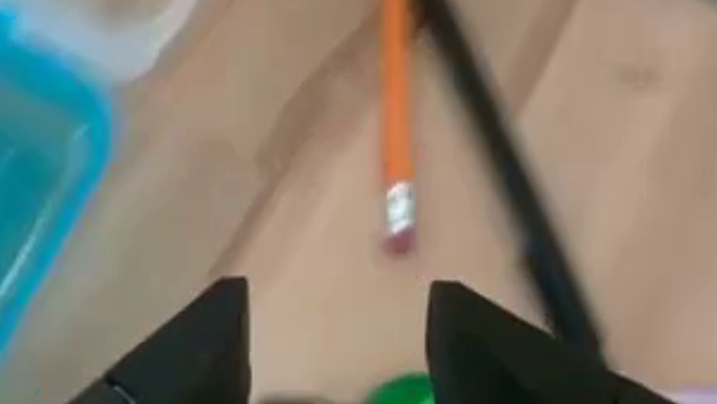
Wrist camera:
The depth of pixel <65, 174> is twenty-two centimetres.
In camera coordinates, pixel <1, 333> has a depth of twenty centimetres.
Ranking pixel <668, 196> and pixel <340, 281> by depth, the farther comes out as pixel <668, 196>.
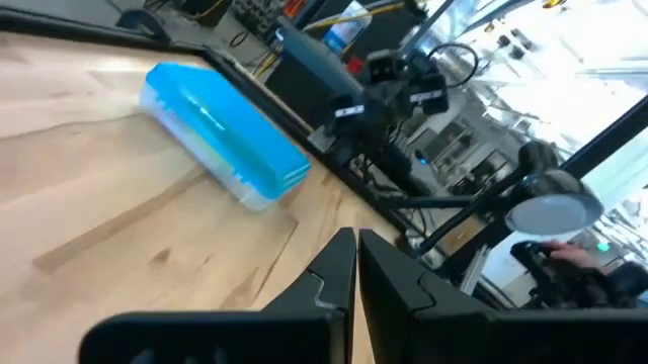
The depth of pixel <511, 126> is three hundred eighty-five centimetres.
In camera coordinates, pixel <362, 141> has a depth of seventy-two centimetres.
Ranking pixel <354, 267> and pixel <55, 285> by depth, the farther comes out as pixel <55, 285>.
